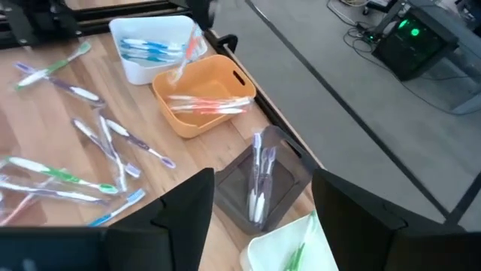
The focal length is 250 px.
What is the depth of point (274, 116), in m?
0.624
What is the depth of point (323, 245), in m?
0.443
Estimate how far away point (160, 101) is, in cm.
49.3
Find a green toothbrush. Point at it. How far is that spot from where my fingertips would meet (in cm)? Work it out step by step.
Where the fingertips would meet: pixel (264, 177), depth: about 10.9 cm
Green toothbrush: pixel (39, 74), depth: about 51.0 cm
Forward = object depth - fingertip depth = 51.0 - 10.9 = 40.1 cm
Right of the fingertips: about -43.4 cm
Down from the fingertips: about -14.8 cm
Distance = sqrt(forward^2 + right^2 + down^2) = sqrt(40.1^2 + (-43.4)^2 + (-14.8)^2) = 60.9 cm
